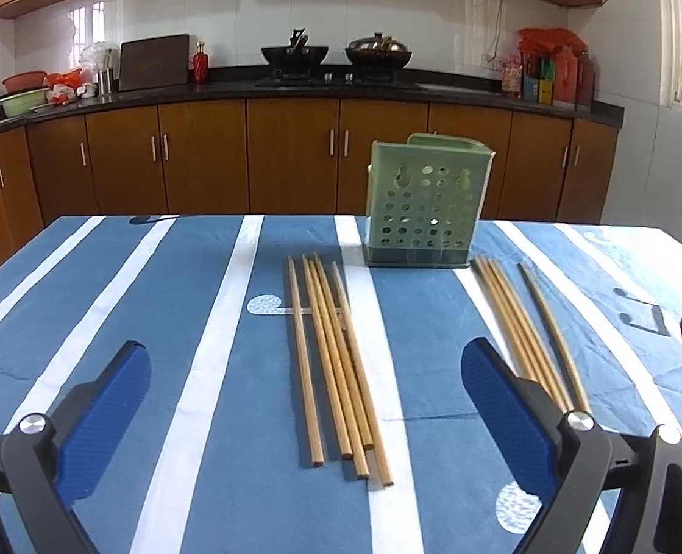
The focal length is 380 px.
Measured from the camera, the green perforated utensil holder at pixel (423, 208) is 403 mm away.
The vector from the point at (490, 256) to the green perforated utensil holder at pixel (423, 208) has a length of 141 mm.
Of the two, the point at (82, 473) and the point at (506, 22), the farther is the point at (506, 22).
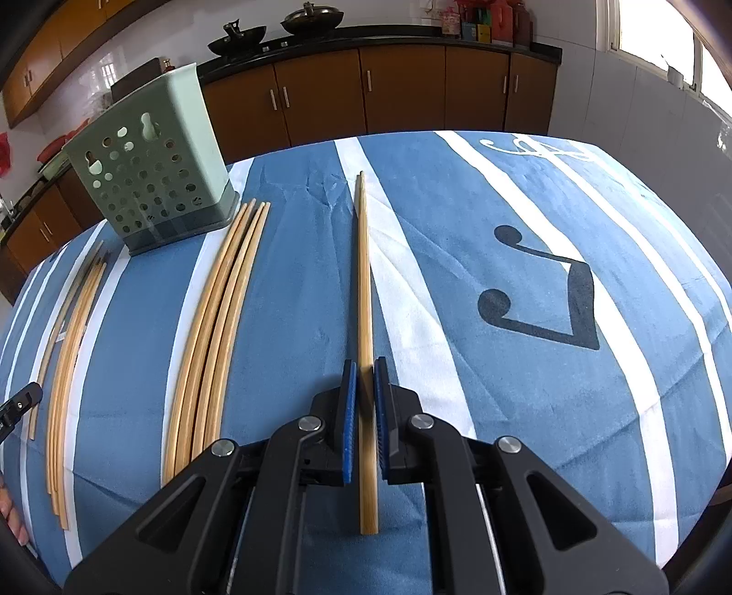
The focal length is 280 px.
Measured from the camera, the point at (237, 181) is 273 mm away.
The vector from the green holder at pixel (151, 169) to the point at (445, 114) has a length of 1464 mm.
Of the two, the point at (445, 114) and the green holder at pixel (151, 169), the farther is the point at (445, 114).
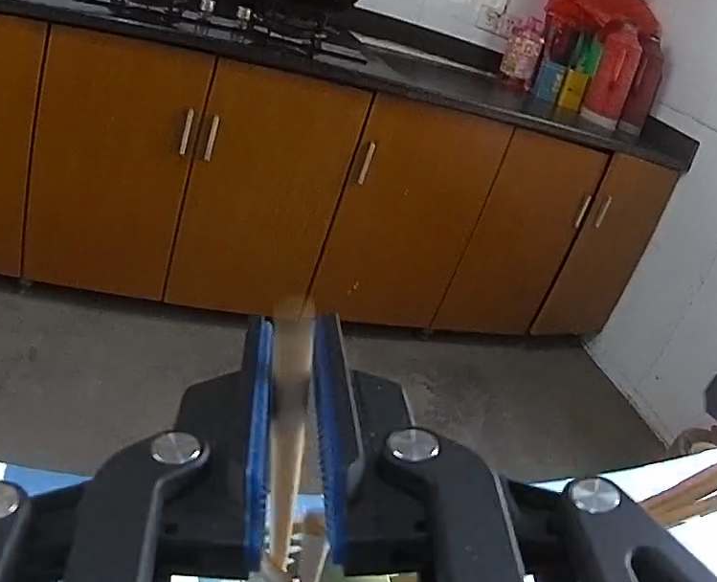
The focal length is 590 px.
Measured from the camera, the wooden chopstick at pixel (290, 447) is 117 mm away.
The vector from the wooden chopstick at pixel (290, 447) to the point at (39, 537) has a length of 58 mm.
Of the two, the point at (605, 24) and the point at (39, 537), the farther is the point at (605, 24).
